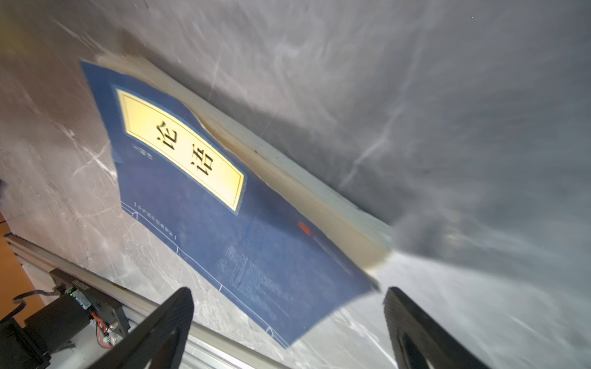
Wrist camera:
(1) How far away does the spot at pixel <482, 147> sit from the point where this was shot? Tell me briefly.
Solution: 8.7 centimeters from the camera.
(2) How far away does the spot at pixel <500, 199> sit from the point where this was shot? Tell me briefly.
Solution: 9.1 centimeters from the camera.
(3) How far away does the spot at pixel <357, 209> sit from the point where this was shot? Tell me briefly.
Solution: 11.6 centimeters from the camera.
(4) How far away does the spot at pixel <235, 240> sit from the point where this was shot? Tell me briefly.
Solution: 14.3 centimeters from the camera.
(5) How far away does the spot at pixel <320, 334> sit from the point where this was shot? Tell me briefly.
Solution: 16.2 centimeters from the camera.
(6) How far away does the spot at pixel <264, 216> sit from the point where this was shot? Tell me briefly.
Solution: 12.5 centimeters from the camera.
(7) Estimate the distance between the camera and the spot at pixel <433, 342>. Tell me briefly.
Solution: Approximately 6.7 centimeters.
